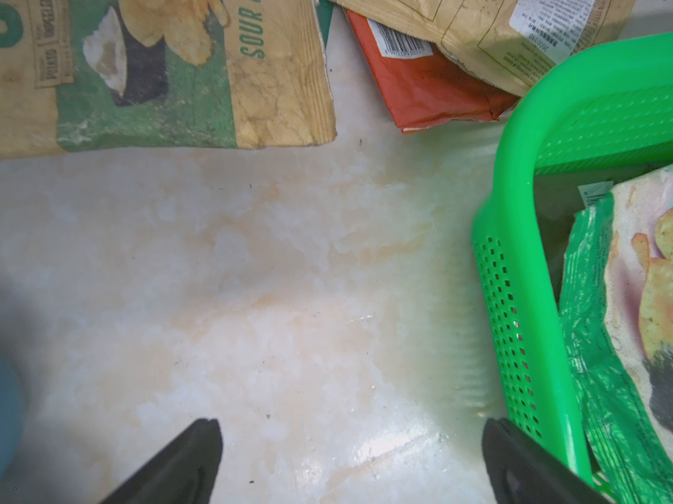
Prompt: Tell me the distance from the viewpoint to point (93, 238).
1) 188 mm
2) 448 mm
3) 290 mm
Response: 1

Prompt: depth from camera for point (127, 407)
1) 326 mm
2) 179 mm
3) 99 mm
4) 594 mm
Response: 2

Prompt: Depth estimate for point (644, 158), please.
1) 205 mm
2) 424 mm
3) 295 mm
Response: 1

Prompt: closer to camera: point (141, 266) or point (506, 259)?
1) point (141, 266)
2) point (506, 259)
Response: 2

